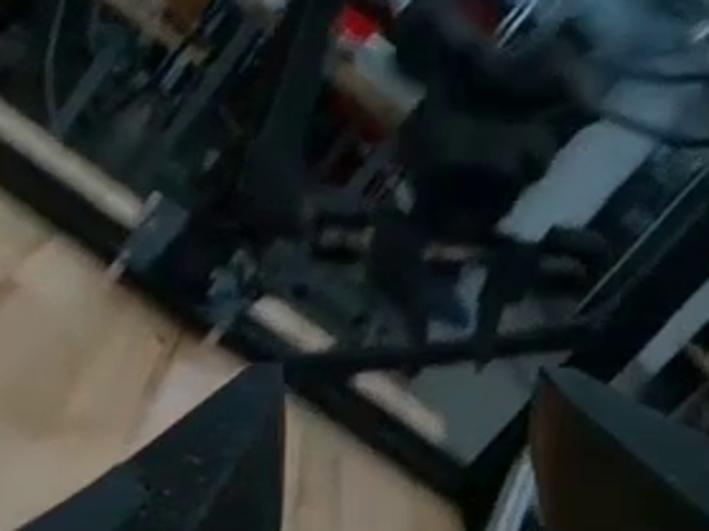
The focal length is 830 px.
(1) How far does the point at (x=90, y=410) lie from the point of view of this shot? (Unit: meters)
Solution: 0.567 m
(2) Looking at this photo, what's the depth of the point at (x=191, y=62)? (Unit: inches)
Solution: 116.3 in
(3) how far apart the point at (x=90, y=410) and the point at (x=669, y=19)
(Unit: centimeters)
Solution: 469.5 cm
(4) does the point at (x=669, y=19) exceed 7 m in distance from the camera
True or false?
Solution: false
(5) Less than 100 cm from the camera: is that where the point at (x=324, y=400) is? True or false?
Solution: true
